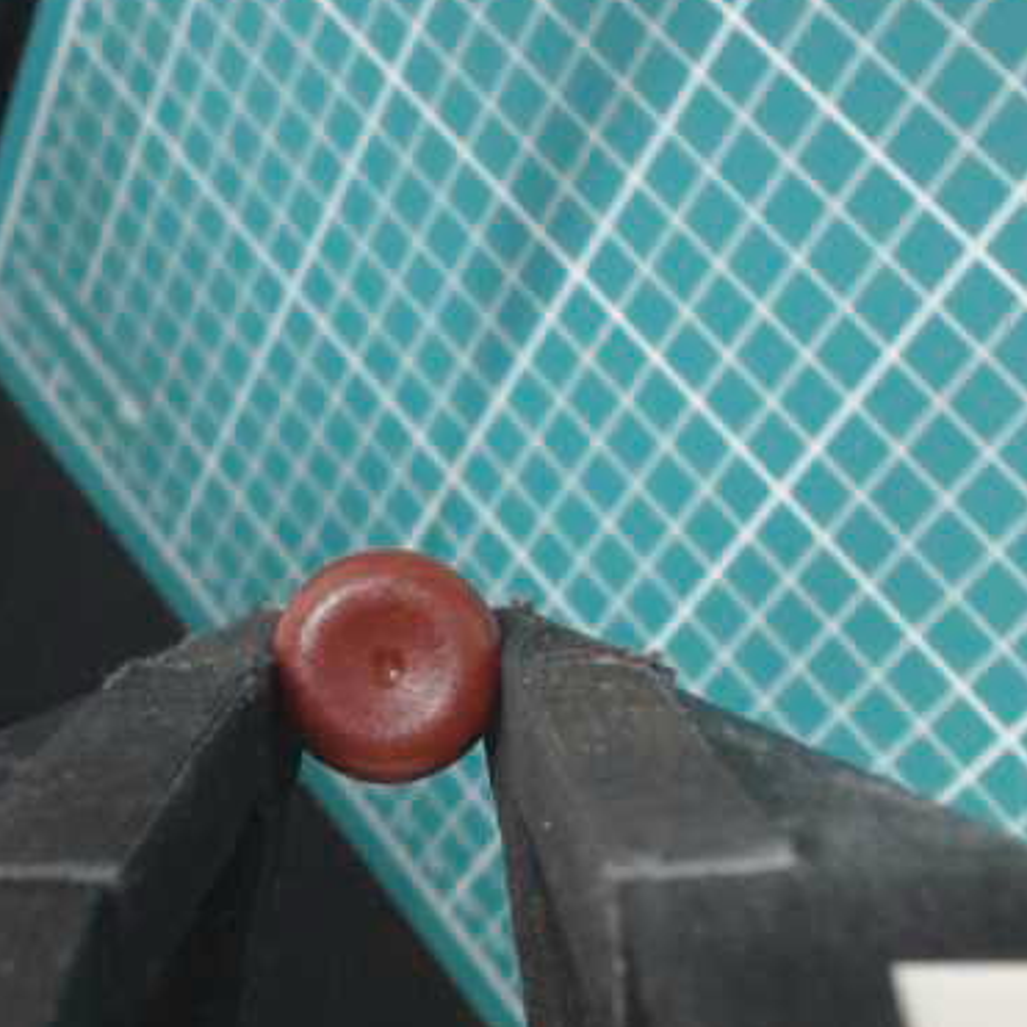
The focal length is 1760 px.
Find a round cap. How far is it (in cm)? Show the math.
Location: (388, 665)
Edge pixels: (359, 555), (428, 775)
Span in pixels = √((428 - 359)² + (775 - 555)²) = 231 px
Actual span ≈ 1.8 cm
Distance = focal length × actual span / span in pixels = 1760 × 1.8 / 231 = 13.7 cm
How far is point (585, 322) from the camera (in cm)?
29.1
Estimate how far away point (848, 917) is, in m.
0.07
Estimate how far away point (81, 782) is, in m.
0.10
